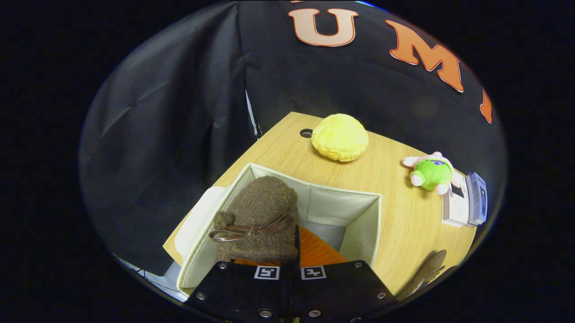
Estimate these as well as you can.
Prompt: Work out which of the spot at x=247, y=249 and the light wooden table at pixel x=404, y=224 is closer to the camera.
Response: The spot at x=247, y=249.

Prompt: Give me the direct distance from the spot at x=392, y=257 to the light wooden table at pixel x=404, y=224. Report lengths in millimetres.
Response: 105 mm.

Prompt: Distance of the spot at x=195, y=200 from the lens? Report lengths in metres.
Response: 0.754 m.

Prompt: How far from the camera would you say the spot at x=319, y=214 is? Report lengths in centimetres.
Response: 24.6 cm.

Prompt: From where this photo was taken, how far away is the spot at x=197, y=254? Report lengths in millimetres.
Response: 117 mm.

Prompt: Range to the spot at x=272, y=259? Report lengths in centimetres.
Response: 8.8 cm.

